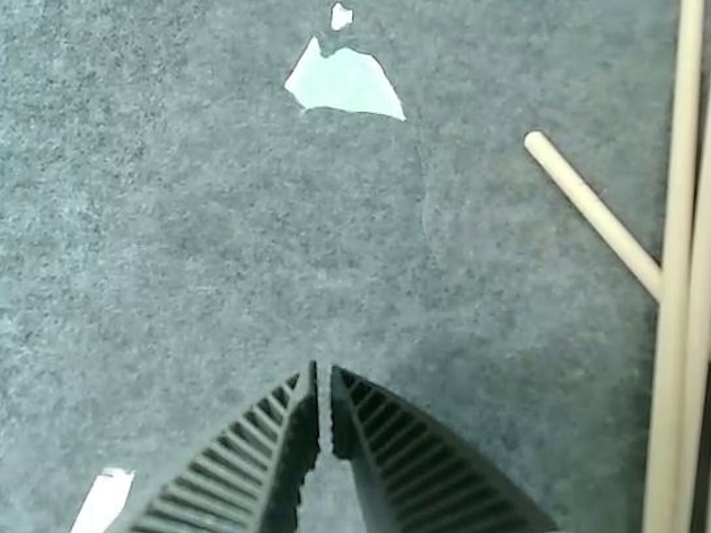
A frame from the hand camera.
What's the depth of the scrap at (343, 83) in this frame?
7.3 inches.
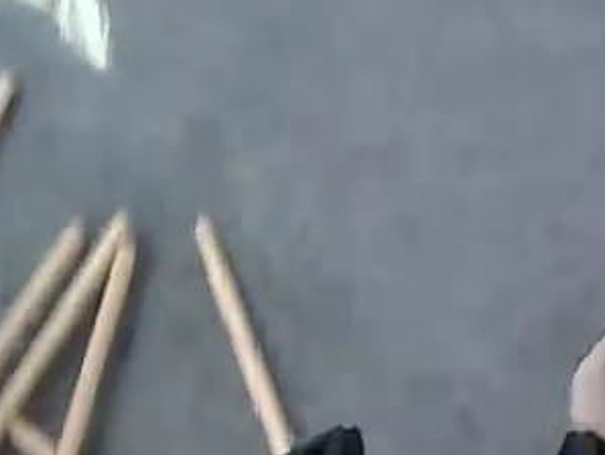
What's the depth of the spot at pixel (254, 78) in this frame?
12.9 inches.
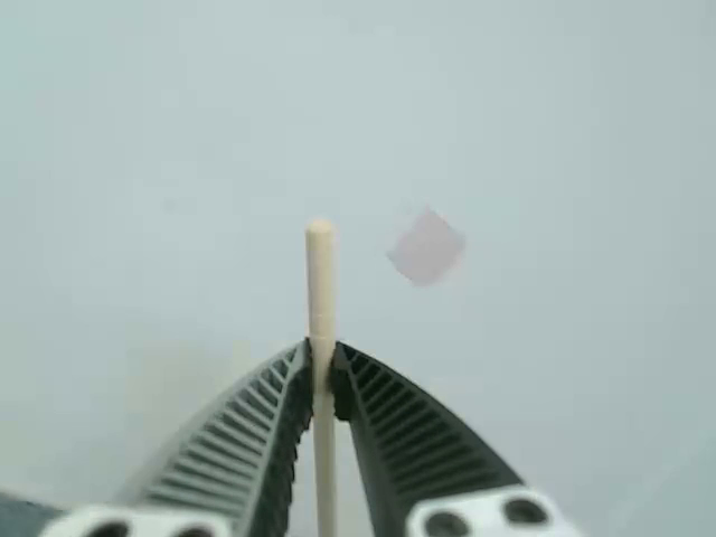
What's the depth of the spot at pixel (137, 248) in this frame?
14.3 inches.
